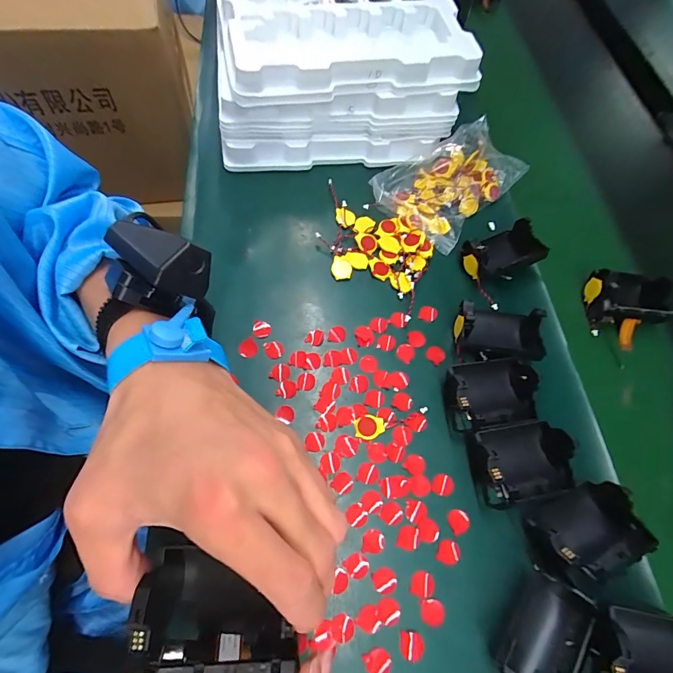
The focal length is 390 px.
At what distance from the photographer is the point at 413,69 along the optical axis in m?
0.379

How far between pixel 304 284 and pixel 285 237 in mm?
60

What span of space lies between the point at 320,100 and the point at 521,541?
42.7 centimetres

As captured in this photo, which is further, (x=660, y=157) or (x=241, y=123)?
(x=660, y=157)

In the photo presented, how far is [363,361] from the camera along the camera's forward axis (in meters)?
0.345

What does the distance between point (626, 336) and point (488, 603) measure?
0.280 m

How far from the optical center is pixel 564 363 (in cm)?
32.7

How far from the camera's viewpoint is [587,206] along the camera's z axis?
0.519 m

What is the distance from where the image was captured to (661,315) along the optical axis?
0.370 meters

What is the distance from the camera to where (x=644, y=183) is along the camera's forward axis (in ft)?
1.983

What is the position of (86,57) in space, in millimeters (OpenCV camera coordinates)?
(-296, -329, 464)

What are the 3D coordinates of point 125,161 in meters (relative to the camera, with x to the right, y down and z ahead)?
(-0.306, -0.254, 0.569)

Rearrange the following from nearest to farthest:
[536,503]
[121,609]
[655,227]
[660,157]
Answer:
[536,503], [121,609], [660,157], [655,227]

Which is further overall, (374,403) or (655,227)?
(655,227)

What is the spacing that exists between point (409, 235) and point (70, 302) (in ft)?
0.976

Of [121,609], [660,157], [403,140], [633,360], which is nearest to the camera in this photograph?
[121,609]

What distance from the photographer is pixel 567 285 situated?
51.9 centimetres

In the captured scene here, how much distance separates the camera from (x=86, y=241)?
269 mm

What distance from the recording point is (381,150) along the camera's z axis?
0.438 meters

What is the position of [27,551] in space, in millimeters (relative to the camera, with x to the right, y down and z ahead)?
(-188, 131, 239)

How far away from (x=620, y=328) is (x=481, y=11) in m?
0.559

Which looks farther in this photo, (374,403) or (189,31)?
(189,31)

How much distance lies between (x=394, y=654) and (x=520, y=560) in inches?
4.29
